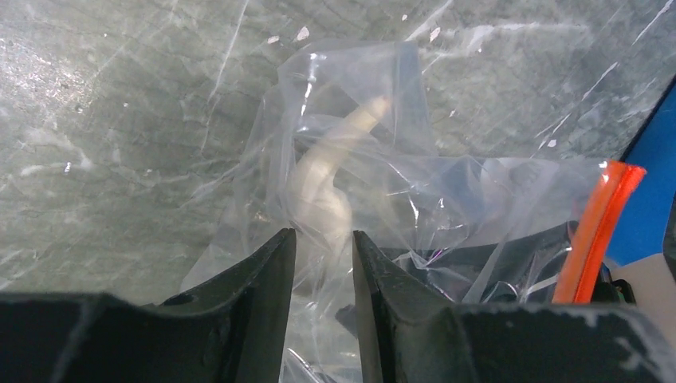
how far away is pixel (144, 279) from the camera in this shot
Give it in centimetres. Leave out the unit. 18.5
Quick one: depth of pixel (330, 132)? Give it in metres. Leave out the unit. 0.177
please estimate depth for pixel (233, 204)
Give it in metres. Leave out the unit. 0.179
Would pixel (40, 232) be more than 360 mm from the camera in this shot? no
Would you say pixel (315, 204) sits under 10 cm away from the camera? no
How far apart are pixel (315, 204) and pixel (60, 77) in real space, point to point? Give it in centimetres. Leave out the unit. 12.5
